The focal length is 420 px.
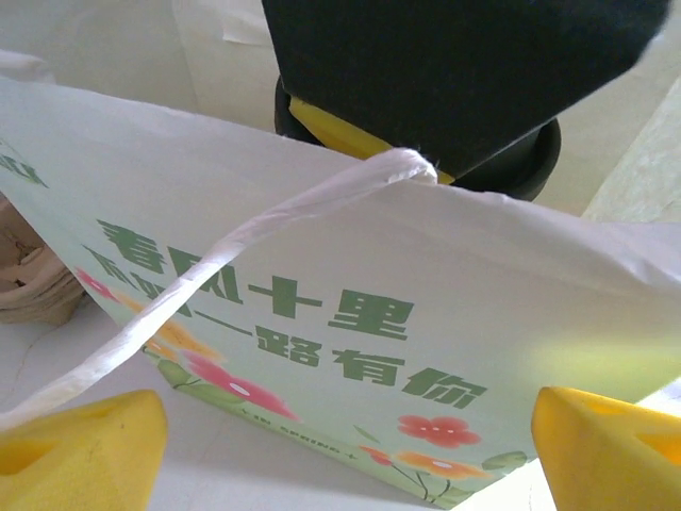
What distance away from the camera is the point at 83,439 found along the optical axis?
0.07m

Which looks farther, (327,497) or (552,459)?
(327,497)

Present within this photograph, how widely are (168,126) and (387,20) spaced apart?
0.05 metres

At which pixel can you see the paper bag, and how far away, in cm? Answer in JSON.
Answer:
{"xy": [447, 309], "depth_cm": 9.7}

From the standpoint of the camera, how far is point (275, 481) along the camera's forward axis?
267 millimetres

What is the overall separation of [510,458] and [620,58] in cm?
14.7

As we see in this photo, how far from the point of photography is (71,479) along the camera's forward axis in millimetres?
65

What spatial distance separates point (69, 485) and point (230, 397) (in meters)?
0.19

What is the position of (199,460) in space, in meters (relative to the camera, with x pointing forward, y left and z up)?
(0.273, 0.093, -0.135)

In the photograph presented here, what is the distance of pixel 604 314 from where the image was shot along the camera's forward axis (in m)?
0.08

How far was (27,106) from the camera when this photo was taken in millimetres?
96

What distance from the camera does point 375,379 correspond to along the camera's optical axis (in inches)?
5.62

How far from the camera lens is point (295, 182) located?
0.08 meters

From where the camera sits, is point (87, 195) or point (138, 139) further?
point (87, 195)

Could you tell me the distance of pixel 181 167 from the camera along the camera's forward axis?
90mm

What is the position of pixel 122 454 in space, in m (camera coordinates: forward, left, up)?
(0.078, 0.041, -0.038)

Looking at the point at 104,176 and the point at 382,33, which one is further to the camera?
the point at 104,176

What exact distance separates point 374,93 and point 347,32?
0.01 meters
